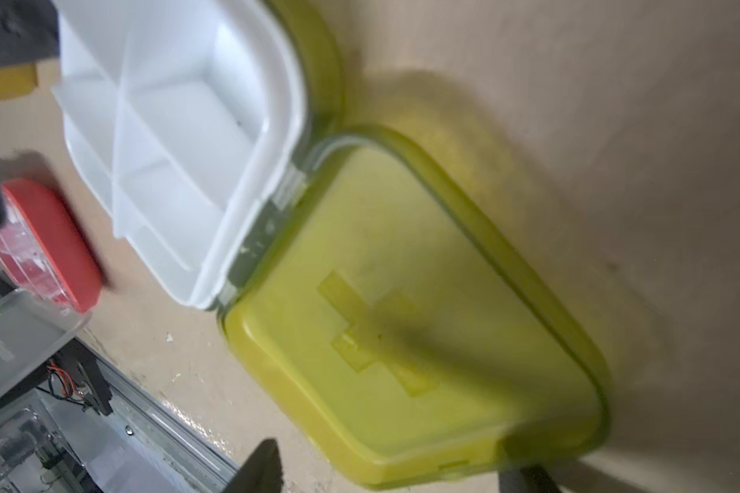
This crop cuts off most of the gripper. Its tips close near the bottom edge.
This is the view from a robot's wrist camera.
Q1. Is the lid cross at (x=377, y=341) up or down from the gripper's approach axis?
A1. up

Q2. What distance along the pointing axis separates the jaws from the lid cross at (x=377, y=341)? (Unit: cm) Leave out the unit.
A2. 1.5

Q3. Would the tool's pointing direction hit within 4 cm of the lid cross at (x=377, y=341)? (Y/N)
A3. Y.

